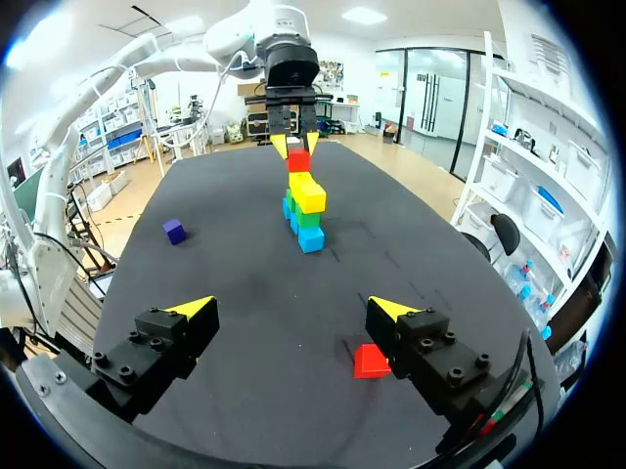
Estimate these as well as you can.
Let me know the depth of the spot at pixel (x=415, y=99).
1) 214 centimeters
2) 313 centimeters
2
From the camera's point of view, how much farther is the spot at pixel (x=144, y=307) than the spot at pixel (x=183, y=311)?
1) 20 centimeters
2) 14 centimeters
2
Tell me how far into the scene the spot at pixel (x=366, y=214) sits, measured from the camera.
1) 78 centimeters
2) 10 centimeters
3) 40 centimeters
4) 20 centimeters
3
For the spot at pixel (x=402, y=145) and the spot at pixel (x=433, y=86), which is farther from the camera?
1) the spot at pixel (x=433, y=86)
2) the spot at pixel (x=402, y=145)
2
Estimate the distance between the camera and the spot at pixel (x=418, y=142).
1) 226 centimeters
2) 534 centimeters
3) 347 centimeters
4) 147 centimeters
3
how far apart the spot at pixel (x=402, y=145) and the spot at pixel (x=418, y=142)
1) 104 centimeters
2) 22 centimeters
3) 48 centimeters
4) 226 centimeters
3
